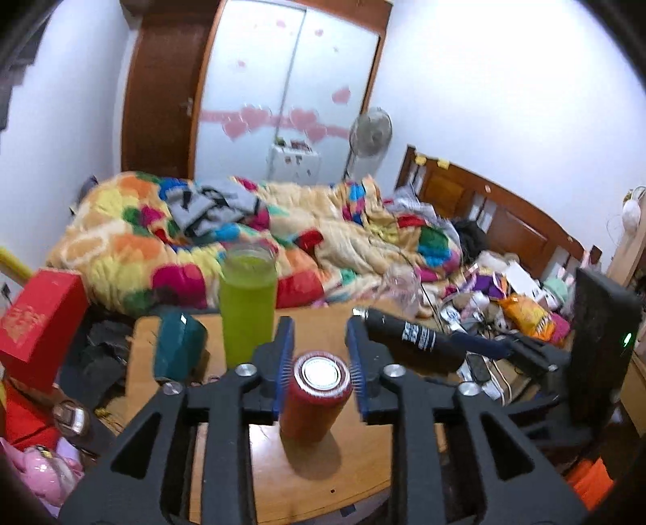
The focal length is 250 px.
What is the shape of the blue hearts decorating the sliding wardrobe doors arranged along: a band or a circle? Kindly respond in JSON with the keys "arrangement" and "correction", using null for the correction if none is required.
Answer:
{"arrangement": "band", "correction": "The hearts on the wardrobe doors are pink, not blue."}
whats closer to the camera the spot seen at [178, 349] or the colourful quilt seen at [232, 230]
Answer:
The spot seen at [178, 349]
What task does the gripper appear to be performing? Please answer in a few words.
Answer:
Reaching toward a red cylindrical container, apparently to grasp it.
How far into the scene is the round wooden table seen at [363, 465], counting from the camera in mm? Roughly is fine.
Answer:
218 mm
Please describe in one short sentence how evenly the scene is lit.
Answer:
The room is lit unevenly, with a bright upper wall at the right and darker areas toward the lower edges.
